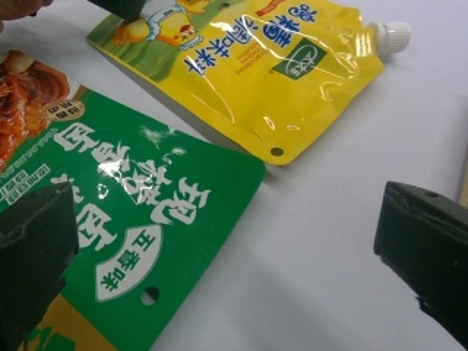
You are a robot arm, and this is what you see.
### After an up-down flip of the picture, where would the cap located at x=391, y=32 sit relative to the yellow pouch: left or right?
right

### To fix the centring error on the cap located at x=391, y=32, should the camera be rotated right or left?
right

